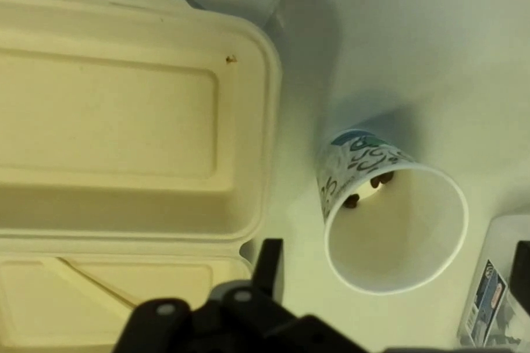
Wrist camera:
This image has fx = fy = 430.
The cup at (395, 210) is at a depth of 32.5 cm.
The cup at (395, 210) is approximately 8.3 cm in width.
